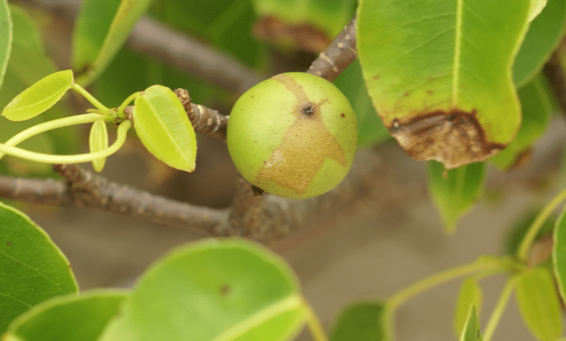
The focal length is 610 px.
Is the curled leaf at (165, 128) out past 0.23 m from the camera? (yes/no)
no
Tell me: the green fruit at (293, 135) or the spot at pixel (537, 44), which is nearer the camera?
green fruit at (293, 135)
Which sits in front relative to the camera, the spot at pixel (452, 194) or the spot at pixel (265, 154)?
spot at pixel (265, 154)
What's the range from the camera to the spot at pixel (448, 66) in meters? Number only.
0.150
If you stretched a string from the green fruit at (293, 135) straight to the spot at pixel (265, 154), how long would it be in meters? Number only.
0.008
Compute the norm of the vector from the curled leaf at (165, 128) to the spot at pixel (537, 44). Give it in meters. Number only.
0.129
